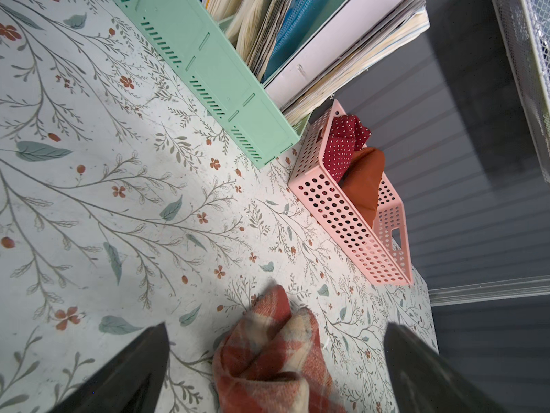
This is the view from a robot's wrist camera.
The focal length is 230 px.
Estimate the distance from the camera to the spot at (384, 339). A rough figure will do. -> 0.10 metres.
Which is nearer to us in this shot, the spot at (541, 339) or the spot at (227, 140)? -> The spot at (227, 140).
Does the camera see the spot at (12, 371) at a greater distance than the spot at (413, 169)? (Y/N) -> N.
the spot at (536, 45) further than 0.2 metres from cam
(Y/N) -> Y.
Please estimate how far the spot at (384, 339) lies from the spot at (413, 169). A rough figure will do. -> 0.59 metres.
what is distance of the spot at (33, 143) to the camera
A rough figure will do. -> 0.18 metres.
